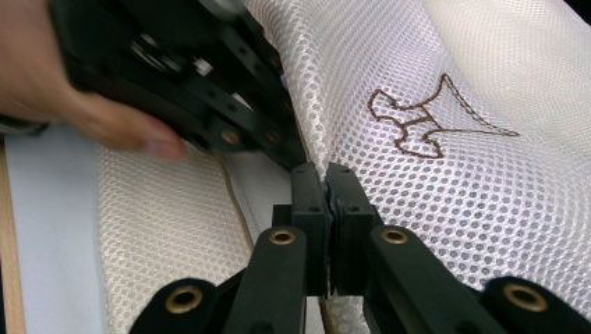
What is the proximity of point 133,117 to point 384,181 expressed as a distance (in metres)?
0.101

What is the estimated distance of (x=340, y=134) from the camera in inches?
5.33

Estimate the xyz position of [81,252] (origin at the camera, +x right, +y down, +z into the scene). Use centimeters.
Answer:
(-11.5, 4.6, 16.2)

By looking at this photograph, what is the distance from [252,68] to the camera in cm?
14.3

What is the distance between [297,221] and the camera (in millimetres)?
74

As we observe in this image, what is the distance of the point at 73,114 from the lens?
0.113 meters

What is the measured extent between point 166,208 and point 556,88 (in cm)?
33.1

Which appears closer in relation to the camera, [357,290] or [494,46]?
[357,290]

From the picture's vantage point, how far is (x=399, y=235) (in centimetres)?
6.9

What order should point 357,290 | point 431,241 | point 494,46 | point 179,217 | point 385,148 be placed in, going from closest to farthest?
point 357,290 < point 431,241 < point 385,148 < point 179,217 < point 494,46

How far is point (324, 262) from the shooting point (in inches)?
3.04

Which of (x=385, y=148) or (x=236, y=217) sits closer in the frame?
(x=385, y=148)

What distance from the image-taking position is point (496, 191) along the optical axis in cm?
12.5

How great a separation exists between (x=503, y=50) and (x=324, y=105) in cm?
26.2

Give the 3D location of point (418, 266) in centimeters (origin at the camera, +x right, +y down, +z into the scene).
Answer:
(2.4, 1.9, 5.8)

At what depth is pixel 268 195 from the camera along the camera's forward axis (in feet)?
0.631

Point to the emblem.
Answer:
(424, 125)

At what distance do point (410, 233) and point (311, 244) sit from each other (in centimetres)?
2.3
